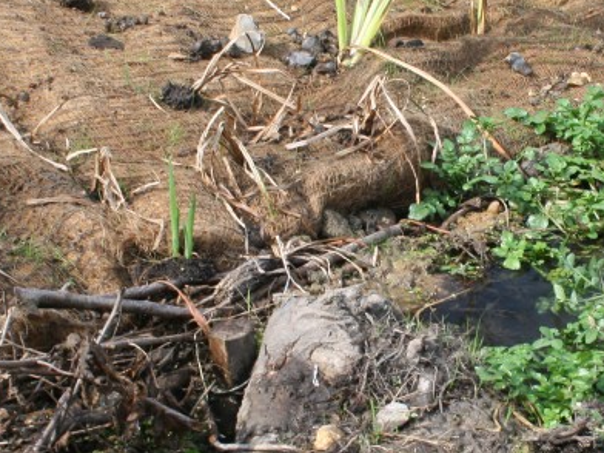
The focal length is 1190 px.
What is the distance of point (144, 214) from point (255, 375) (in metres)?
0.80

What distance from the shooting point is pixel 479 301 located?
147 inches

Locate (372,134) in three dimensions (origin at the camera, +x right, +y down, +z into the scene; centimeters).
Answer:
(25, -32, 414)

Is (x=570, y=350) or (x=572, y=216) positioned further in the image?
(x=572, y=216)

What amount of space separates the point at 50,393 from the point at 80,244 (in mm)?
591

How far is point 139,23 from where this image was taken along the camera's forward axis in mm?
4581

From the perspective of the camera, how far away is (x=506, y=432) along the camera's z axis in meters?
2.96

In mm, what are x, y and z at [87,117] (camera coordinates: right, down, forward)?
(-693, -352, 3975)

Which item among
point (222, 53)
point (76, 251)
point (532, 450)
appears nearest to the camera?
point (532, 450)

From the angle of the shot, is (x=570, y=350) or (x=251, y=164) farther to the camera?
(x=251, y=164)

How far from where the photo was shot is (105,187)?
147 inches

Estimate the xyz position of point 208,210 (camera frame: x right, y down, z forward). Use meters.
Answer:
(-0.28, -0.05, 3.74)

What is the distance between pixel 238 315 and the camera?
336 centimetres

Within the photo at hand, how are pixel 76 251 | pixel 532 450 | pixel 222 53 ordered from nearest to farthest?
1. pixel 532 450
2. pixel 76 251
3. pixel 222 53

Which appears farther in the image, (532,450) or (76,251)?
(76,251)

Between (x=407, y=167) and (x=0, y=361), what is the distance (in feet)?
5.60

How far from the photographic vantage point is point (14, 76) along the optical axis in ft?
13.6

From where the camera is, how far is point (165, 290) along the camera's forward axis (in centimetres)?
338

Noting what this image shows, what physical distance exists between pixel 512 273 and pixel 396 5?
156 cm

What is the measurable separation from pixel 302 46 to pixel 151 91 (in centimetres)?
67

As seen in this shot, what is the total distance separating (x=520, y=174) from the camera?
417cm

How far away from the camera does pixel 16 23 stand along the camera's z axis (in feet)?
14.3

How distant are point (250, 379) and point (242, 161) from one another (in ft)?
3.49
